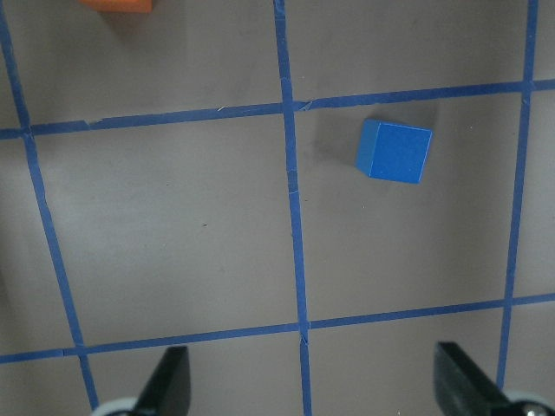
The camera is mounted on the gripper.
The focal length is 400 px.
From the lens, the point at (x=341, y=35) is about 37.0 centimetres away.
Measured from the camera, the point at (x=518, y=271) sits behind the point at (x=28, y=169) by 6.8 centimetres.
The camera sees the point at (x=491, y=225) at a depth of 43.4 centimetres.
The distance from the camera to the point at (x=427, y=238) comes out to 43.3 centimetres.
